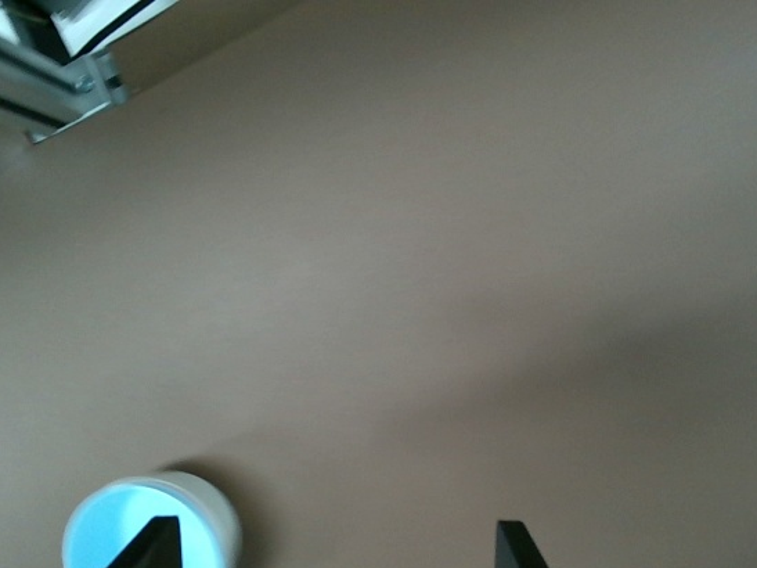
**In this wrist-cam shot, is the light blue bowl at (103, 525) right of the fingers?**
No.

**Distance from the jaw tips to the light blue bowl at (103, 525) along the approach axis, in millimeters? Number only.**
233

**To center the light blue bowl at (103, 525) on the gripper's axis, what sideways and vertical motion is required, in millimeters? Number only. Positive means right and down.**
[-198, 114]

